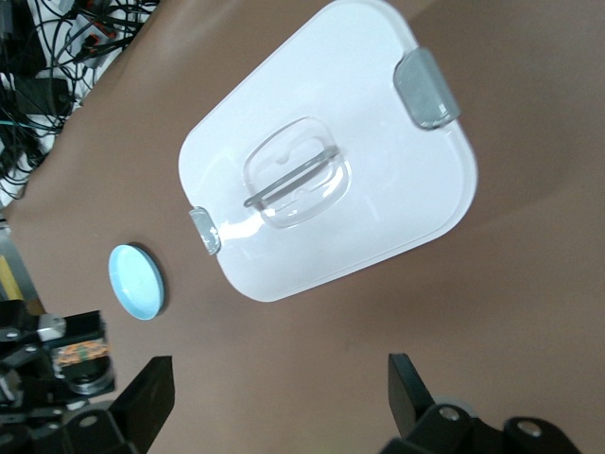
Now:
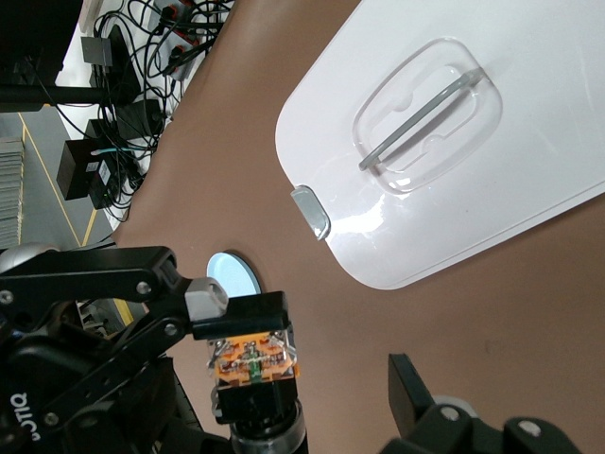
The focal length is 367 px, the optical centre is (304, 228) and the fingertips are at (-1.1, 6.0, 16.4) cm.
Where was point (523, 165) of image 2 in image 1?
[358, 223]
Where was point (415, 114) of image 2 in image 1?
[289, 173]
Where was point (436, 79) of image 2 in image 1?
[306, 147]
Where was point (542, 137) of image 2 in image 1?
[371, 206]
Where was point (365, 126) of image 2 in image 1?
[254, 169]
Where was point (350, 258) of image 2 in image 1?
[234, 273]
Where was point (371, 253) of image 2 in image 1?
[251, 272]
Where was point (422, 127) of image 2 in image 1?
[294, 180]
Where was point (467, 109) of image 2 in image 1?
[326, 173]
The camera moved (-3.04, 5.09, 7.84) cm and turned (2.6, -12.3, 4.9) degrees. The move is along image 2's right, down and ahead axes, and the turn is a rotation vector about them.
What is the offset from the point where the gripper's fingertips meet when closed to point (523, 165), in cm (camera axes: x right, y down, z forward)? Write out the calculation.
Same point in image 1: (358, 223)
Lens distortion: small
With the camera's turn undone = (358, 223) rotated by (-2.6, 12.3, -4.9) degrees = (442, 232)
Shift in x = 442 - 523 = -81 px
Pixels from centre = 442 - 304 = 138 px
Depth = (focal length * move right - pixels from centre * move ahead) / shift = (367 * (-3.04) - 138 * 7.84) / (-81) = (-1115.68 - 1081.92) / (-81) = -2197.6 / (-81) = 27.1 cm
Right of the camera: about 16.3 cm
Down from the camera: about -4.8 cm
Offset = (right, down, depth) - fingertips = (16.3, -4.8, 27.1) - (-1.1, 6.0, 16.4) = (17.4, -10.8, 10.7) cm
Between the fingers? no
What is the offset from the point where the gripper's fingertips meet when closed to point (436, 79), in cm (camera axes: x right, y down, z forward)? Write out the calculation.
Same point in image 1: (306, 147)
Lens distortion: small
With the camera's turn undone = (306, 147) rotated by (-2.6, 12.3, -4.9) degrees = (379, 159)
Shift in y = 159 - 79 = 80 px
Pixels from centre = 159 - 228 = -69 px
Depth = (focal length * move down - pixels from centre * move ahead) / shift = (367 * 5.09 - (-69) * 7.84) / 80 = (1868.03 - (-540.96)) / 80 = 2408.99 / 80 = 30.1 cm
Right of the camera = (x - centre x) * depth / focal length = (436 - 304) * 30.1 / 367 = 10.8 cm
Down from the camera = (y - centre y) * depth / focal length = (79 - 228) * 30.1 / 367 = -12.2 cm
Offset = (right, down, depth) - fingertips = (10.8, -12.2, 30.1) - (-1.1, 6.0, 16.4) = (11.9, -18.2, 13.7) cm
Between the fingers? no
